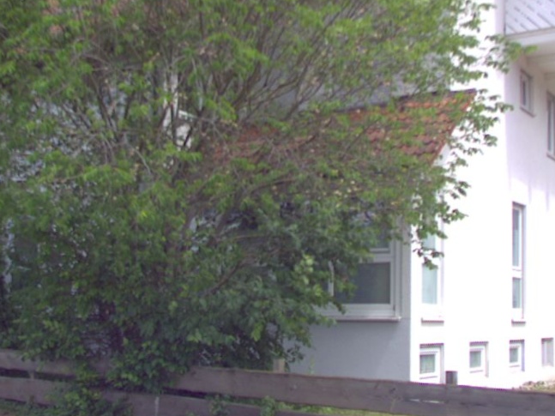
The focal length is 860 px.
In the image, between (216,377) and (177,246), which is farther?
(177,246)

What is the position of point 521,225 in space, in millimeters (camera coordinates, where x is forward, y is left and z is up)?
(17987, -4966, -378)

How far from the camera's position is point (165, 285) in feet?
33.7

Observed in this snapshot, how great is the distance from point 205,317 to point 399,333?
4.50 meters

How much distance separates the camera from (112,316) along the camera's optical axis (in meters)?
10.2

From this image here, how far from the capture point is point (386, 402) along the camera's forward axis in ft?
25.8

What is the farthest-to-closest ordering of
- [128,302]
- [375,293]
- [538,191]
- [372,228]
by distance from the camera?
[538,191] → [375,293] → [372,228] → [128,302]

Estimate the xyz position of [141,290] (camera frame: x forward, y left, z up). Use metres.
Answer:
(9.51, 1.53, -0.90)

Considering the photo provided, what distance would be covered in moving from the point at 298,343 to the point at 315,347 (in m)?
2.79

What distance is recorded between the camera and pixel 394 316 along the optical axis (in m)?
12.9

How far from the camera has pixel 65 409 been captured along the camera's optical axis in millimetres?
10063

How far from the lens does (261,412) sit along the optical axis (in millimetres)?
8468

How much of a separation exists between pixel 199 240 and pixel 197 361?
54.3 inches

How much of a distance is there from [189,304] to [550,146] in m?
13.2

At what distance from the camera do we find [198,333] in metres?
8.90

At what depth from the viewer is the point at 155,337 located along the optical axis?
944cm

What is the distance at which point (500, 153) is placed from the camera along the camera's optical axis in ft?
55.3

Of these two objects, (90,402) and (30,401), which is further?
(30,401)

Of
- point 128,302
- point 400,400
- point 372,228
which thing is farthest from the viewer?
point 372,228

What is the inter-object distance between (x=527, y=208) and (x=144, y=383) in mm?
11004

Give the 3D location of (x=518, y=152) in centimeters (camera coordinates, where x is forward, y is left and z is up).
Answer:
(1786, -483, 105)

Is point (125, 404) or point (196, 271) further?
point (125, 404)

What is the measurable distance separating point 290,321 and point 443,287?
5545mm
